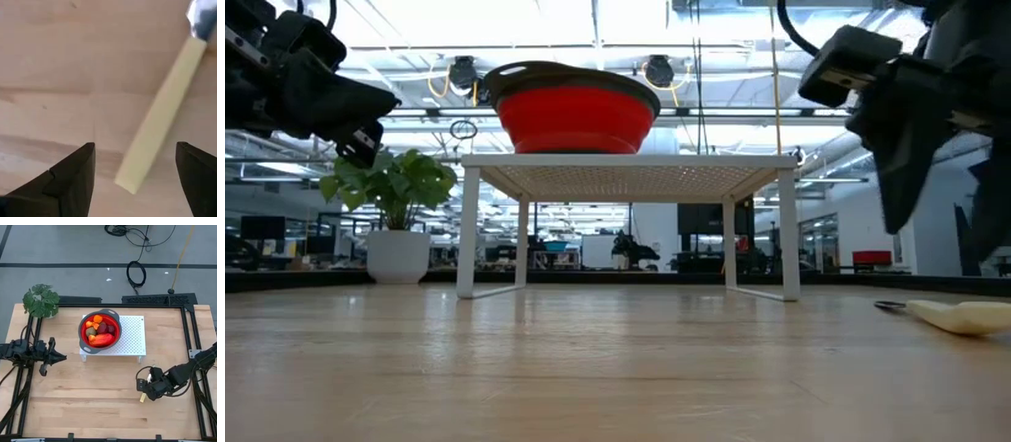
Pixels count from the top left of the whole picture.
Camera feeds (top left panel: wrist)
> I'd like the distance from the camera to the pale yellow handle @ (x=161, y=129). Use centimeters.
12.9
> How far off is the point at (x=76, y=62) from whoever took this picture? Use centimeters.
14.7
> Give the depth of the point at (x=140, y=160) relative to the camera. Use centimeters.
14.2
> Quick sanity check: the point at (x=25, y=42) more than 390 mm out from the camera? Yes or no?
No.
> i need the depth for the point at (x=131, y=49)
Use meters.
0.128
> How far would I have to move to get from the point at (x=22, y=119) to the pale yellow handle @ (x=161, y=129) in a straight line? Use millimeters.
123
